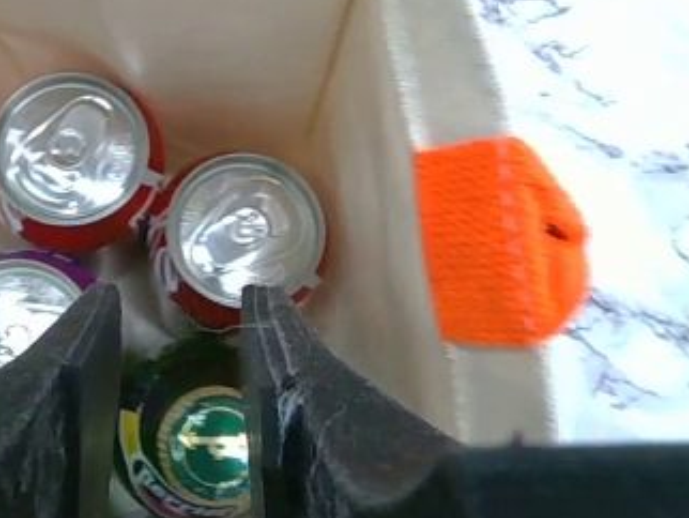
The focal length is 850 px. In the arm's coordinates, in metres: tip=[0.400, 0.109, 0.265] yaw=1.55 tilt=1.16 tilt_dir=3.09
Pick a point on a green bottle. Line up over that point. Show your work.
Green bottle: pixel (208, 431)
Going straight down, the gripper lands at: (169, 359)
Offset right in the picture ≈ 0.008 m
Offset up in the picture ≈ -0.023 m
Picture right, in the arm's axes = (cos(yaw), sin(yaw)) = (cos(1.55), sin(1.55)) = (0.021, 1.000)
Picture up, in the arm's axes = (-sin(yaw), cos(yaw)) = (-1.000, 0.021)
Move = offset right * picture right + offset up * picture up = 0.008 * (0.021, 1.000) + (-0.023) * (-1.000, 0.021) = (0.023, 0.008) m
New position = tip + move = (0.400, 0.109) + (0.023, 0.008) = (0.423, 0.117) m
Distance to move = sqrt(0.023^2 + 0.008^2) = 0.024 m
Lined up to begin with (within 0.02 m)? 0.024 >= 0.02, so no
